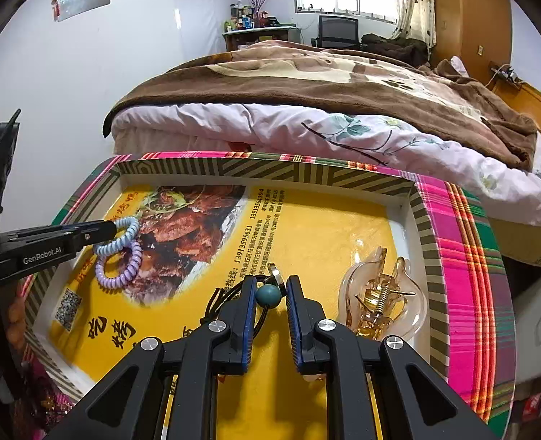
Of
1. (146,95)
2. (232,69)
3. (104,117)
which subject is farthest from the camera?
(104,117)

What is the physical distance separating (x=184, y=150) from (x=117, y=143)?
1.017ft

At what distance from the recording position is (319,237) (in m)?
0.17

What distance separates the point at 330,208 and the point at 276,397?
0.494 ft

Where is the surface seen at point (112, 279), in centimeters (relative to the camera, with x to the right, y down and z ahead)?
(-13.2, 4.8, 14.5)

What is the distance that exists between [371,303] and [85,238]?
20.5cm

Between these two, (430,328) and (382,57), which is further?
(382,57)

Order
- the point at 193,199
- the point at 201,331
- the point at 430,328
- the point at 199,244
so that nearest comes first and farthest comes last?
the point at 201,331
the point at 430,328
the point at 199,244
the point at 193,199

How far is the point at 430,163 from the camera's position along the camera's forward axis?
0.35m

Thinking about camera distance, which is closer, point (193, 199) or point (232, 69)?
point (193, 199)

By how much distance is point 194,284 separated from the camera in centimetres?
14.8

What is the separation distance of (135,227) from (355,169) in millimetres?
196

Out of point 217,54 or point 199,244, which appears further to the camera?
point 217,54

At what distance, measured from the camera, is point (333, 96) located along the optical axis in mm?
512

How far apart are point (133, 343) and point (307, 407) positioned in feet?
0.40

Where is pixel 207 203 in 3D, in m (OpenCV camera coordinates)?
(-0.059, -0.015, 0.203)

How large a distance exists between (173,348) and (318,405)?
9.1 centimetres

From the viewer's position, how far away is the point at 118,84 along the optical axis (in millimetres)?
980

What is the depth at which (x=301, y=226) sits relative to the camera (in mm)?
177

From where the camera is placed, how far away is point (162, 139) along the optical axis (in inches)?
22.03

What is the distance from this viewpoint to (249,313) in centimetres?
8.5

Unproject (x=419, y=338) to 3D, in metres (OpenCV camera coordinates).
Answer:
(0.097, 0.076, 0.105)

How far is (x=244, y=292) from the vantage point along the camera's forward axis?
10.0 centimetres
